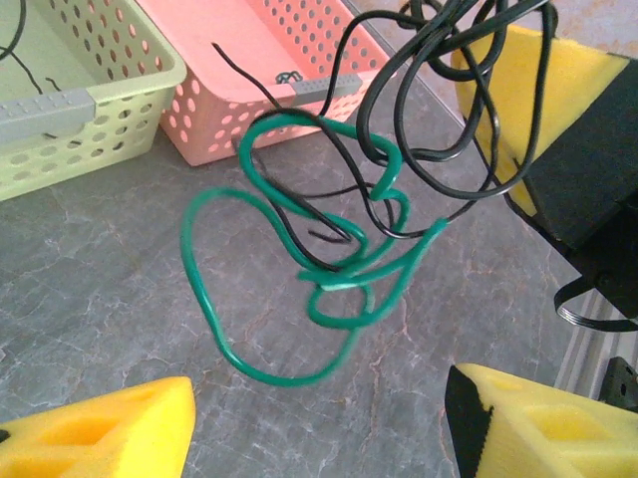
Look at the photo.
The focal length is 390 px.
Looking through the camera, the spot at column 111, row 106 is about 216mm away.
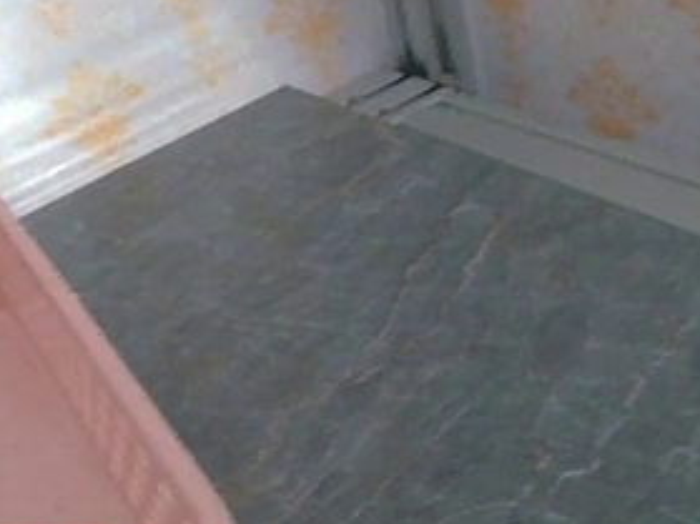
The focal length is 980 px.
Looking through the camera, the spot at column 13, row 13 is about 483mm away.
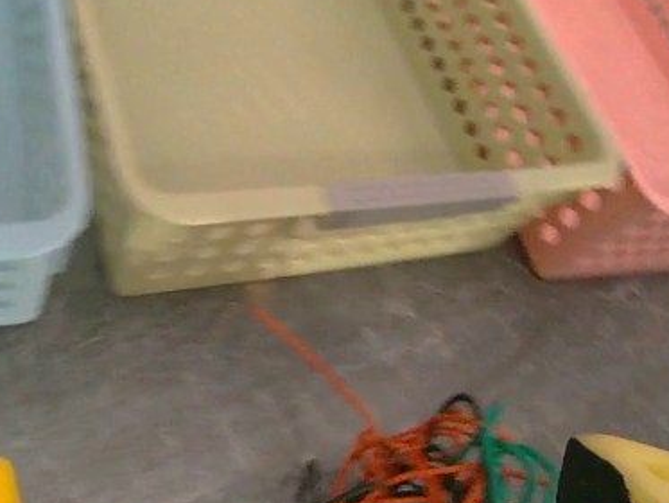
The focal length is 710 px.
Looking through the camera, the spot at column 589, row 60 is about 483mm away.
